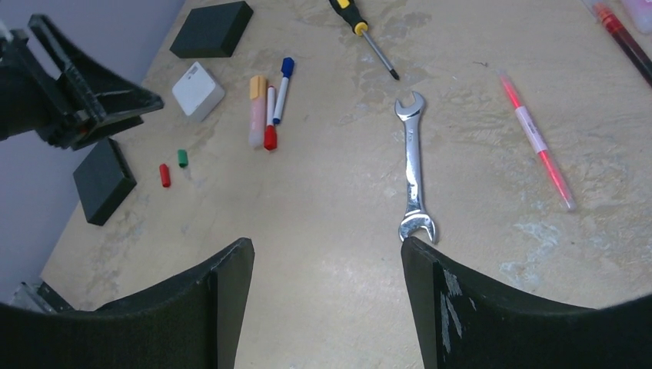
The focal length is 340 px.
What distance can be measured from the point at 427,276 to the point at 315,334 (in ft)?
0.810

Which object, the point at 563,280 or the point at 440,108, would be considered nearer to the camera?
the point at 563,280

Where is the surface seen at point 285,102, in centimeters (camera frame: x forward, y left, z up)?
(46.6, 6.5, 12.1)

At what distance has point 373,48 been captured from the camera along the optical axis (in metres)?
0.420

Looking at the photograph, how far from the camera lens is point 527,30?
13.17 inches

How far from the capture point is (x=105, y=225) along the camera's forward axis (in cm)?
57.2

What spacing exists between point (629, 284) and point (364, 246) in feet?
0.672

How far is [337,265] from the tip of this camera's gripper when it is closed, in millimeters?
200

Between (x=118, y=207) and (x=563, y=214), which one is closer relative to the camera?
(x=563, y=214)

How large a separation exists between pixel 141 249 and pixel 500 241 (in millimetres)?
486

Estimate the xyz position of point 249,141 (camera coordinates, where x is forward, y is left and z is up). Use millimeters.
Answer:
(456, 113, 65)

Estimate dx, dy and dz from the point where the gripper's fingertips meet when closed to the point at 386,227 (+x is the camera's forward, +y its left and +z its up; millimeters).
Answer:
(182, -56, -12)

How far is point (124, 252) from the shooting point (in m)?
0.519

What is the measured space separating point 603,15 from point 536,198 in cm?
18.5

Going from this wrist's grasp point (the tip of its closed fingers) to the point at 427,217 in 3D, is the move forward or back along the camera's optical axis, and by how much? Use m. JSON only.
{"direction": "forward", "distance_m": 0.161}

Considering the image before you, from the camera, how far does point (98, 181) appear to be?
23.02 inches

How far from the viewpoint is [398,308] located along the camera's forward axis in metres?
0.298

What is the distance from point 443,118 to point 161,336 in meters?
0.331

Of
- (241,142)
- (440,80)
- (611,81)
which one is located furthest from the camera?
(241,142)

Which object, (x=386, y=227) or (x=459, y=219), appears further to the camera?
(x=386, y=227)

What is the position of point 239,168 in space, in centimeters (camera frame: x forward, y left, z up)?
(46.3, 12.8, 2.9)

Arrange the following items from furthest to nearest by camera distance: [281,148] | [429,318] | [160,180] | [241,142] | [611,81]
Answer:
1. [160,180]
2. [241,142]
3. [281,148]
4. [611,81]
5. [429,318]

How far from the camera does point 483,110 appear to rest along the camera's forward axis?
1.073 feet

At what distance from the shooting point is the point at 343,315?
320mm

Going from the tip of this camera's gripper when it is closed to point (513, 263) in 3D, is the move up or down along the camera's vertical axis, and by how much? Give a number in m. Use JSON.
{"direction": "down", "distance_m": 0.034}

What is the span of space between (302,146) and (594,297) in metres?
0.320

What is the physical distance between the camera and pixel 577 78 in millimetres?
296
